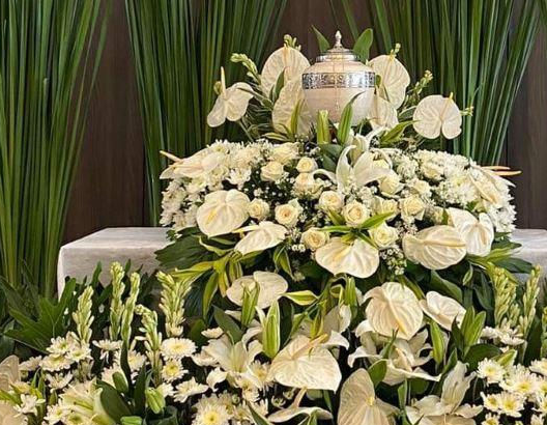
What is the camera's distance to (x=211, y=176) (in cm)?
194

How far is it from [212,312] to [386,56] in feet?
2.40

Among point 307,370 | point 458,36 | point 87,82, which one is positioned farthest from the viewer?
point 87,82

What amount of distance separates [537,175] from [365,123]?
1231 millimetres

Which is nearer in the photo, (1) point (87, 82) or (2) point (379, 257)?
(2) point (379, 257)

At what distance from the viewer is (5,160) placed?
8.91 feet

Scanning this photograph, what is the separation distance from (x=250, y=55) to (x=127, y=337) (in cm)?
126

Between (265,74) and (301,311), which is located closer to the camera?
(301,311)

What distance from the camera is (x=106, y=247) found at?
2130mm

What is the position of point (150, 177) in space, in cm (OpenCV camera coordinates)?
(-35, -10, 294)

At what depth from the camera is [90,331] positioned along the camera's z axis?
1.78 m

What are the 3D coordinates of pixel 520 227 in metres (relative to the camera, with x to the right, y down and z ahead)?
(0.79, 0.05, 3.20)

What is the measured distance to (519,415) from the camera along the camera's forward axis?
1655mm

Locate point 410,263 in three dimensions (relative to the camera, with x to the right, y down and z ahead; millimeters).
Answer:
(250, 93, 1828)

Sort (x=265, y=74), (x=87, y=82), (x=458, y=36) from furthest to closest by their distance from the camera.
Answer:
(x=87, y=82), (x=458, y=36), (x=265, y=74)

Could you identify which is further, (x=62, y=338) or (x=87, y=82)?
(x=87, y=82)

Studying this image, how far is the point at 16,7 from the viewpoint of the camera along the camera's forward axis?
2.69m

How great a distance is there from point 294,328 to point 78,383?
375 mm

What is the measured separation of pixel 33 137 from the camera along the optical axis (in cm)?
274

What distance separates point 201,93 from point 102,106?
56cm

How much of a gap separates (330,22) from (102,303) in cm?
160

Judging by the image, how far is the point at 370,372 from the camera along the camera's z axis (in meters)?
1.67

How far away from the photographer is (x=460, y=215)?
1.84m
